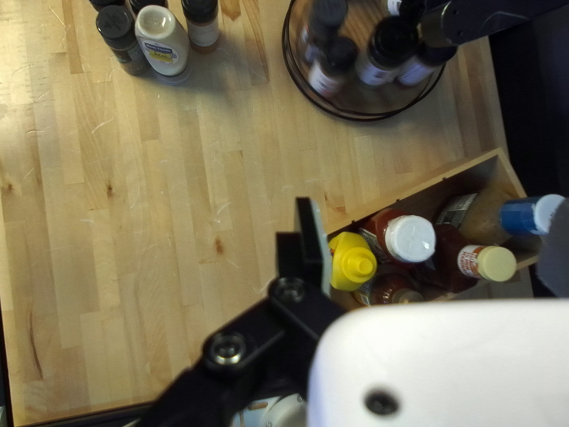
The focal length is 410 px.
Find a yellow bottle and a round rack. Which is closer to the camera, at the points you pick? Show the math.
Yellow bottle: at (353, 263), depth ≈ 45.9 cm
Round rack: at (364, 102), depth ≈ 60.1 cm
Depths: 45.9 < 60.1
Answer: yellow bottle
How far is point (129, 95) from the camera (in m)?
0.60
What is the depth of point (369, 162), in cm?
62.2
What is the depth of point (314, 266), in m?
0.12
